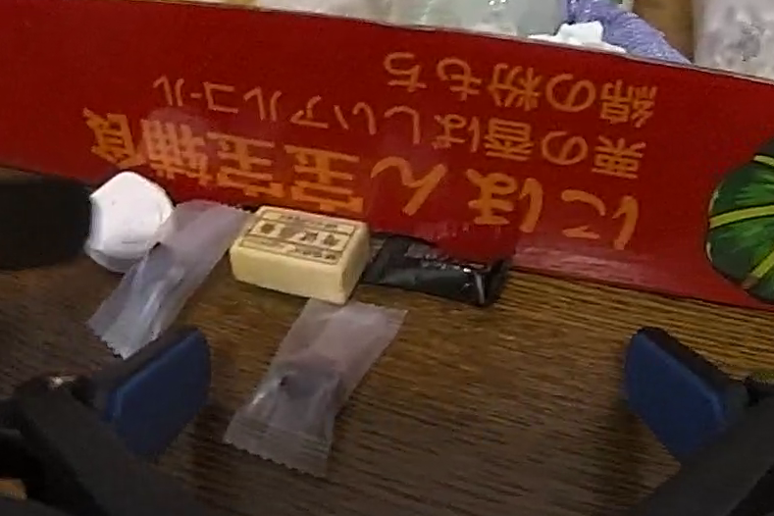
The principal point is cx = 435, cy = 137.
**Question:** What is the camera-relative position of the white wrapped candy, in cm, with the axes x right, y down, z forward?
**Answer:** (-7.9, 1.5, 18.6)

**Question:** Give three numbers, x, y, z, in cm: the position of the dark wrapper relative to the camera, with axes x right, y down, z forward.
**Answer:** (0.4, 2.8, 18.4)

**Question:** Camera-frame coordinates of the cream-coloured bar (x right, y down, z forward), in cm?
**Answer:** (-3.0, 2.6, 17.7)

